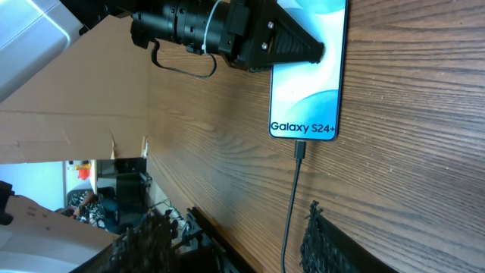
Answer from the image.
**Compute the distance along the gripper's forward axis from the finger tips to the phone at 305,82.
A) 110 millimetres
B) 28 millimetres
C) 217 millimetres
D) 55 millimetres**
C) 217 millimetres

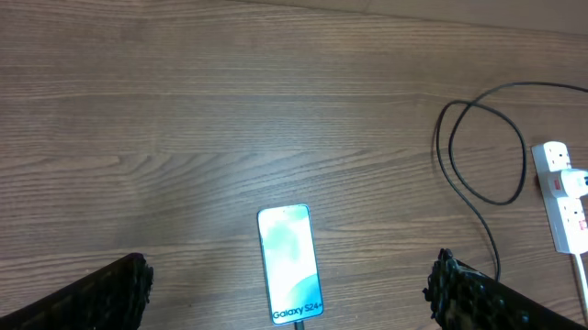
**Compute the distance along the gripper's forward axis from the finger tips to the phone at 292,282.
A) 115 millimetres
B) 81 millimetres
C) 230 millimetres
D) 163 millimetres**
C) 230 millimetres

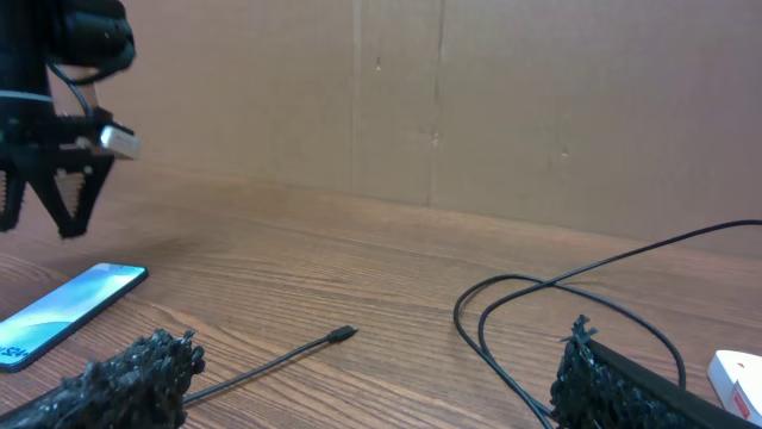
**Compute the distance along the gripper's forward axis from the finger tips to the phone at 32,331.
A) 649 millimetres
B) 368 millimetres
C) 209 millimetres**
C) 209 millimetres

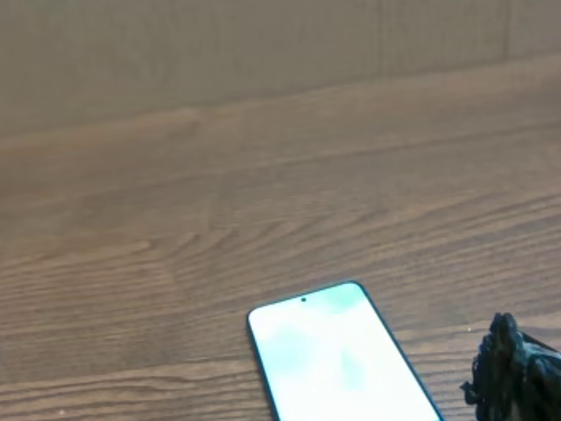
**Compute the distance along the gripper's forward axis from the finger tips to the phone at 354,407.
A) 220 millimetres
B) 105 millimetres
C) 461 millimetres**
B) 105 millimetres

